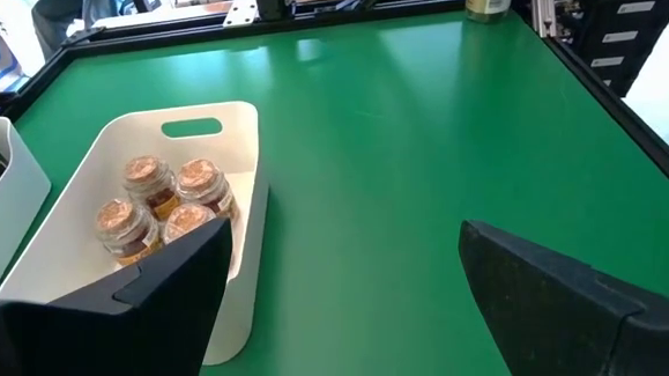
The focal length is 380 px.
If a tool sits on the left side of the jar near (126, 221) in the camera's view and pushes it sideways, will the jar move away from the gripper?
no
If this photo were rotated 180 degrees, which side would the jar be on, left or right?
right
